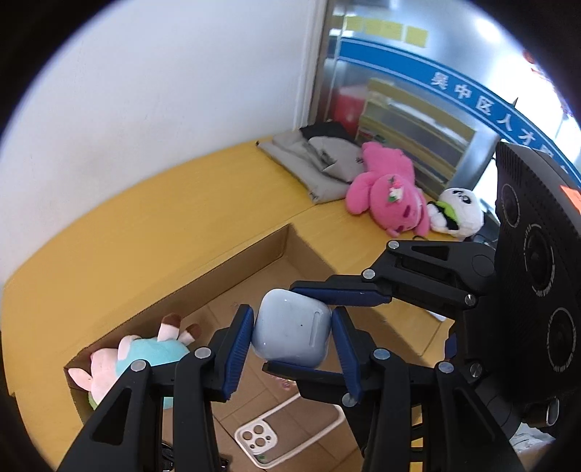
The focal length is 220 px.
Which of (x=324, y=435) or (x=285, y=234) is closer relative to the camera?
(x=324, y=435)

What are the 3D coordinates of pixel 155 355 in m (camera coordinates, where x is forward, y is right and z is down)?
(0.199, -0.154, 0.119)

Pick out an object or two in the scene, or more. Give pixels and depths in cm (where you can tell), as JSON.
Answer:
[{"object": "pink-and-teal plush toy", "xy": [145, 356], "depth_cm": 19.2}, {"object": "yellow table", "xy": [163, 203], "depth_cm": 50.0}, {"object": "clear phone case", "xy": [275, 432]}, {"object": "pink plush", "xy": [388, 192], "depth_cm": 43.5}, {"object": "panda plush", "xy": [457, 212], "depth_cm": 47.5}, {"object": "cardboard box", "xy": [232, 271], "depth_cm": 33.9}]

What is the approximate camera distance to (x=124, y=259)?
0.383 meters

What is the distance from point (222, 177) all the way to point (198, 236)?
0.735 ft

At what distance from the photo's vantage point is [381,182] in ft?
1.534

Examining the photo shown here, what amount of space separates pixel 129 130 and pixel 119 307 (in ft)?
1.526

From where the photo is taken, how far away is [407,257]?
0.129 m

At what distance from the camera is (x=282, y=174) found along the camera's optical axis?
615mm

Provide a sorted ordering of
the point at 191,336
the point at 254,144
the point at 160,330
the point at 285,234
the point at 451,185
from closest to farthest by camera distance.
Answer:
1. the point at 160,330
2. the point at 191,336
3. the point at 285,234
4. the point at 451,185
5. the point at 254,144

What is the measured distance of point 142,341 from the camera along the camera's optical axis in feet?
0.671

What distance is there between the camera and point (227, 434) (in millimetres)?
223

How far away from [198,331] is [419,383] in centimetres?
29.7

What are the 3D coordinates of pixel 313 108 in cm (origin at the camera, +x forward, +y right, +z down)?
(78.3, 9.2, -59.0)

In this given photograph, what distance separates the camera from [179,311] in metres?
0.304

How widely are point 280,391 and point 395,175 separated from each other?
0.471 m

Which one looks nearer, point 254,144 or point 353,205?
point 353,205

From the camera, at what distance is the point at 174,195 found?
1.706 ft
